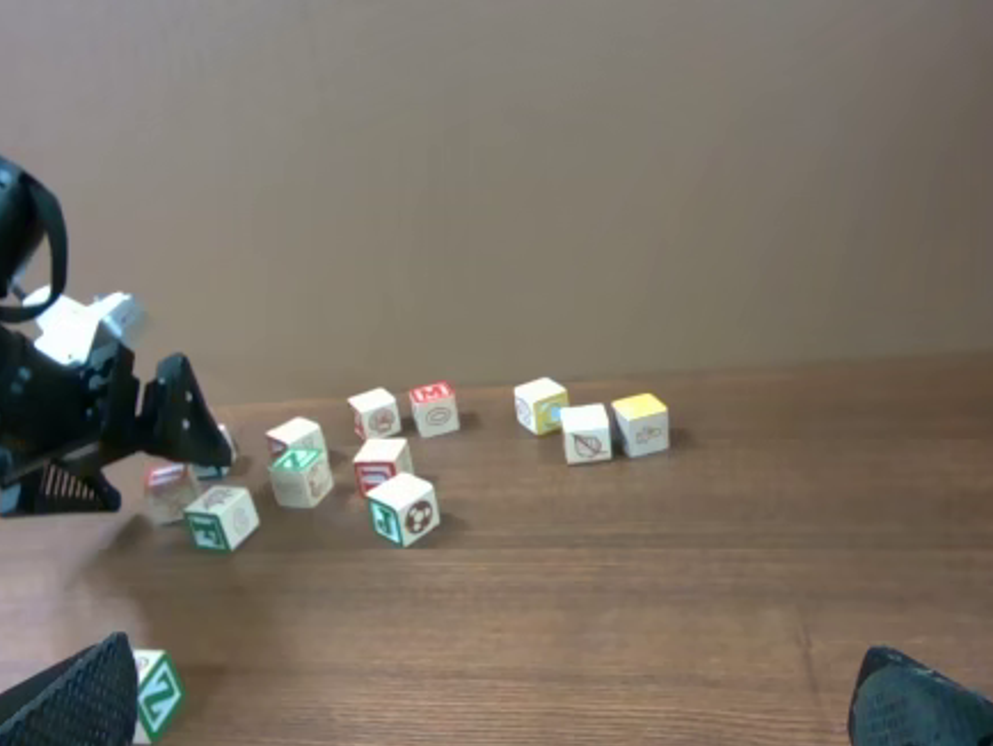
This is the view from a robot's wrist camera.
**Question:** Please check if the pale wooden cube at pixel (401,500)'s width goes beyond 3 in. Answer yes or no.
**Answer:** No.

